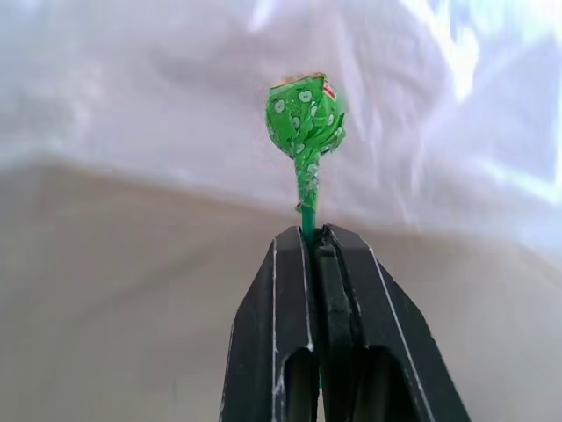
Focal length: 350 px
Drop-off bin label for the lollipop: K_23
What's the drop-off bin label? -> K_23
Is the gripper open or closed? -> Closed, holding something.
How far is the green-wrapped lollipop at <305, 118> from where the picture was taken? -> ~10.0 cm.
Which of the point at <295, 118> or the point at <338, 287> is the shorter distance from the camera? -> The point at <338, 287>.
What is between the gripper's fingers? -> The stick of a green-wrapped lollipop is between the gripper's fingers.
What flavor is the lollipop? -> I can't tell its flavor from the photo.
